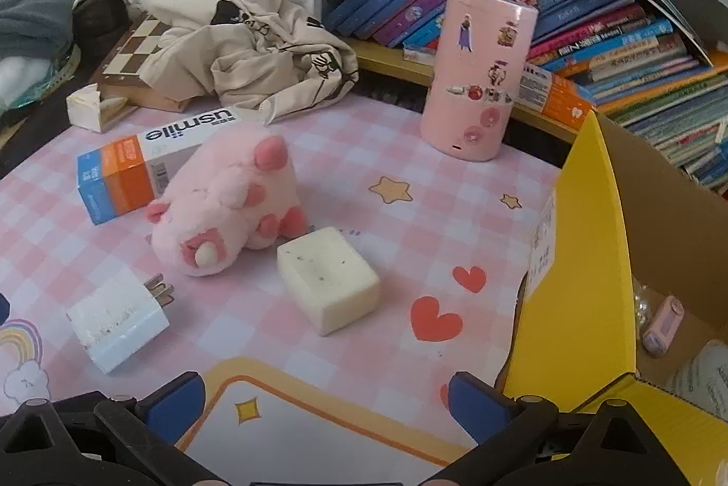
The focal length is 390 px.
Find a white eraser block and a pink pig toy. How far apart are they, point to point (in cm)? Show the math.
White eraser block: at (324, 272), depth: about 22.0 cm
Pink pig toy: at (231, 199), depth: about 21.7 cm
Difference in the image plane: about 6.8 cm
Depth difference = 22.0 - 21.7 = 0.3 cm
Total distance = sqrt(difference in the image plane^2 + depth difference^2) = sqrt(6.8^2 + 0.3^2) = 6.8 cm
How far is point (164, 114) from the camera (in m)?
0.389
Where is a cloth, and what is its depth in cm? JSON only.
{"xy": [236, 40], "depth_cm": 34.4}
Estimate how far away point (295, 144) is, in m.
0.351
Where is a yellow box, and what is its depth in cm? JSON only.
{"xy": [604, 187], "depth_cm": 15.1}
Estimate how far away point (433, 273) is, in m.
0.260
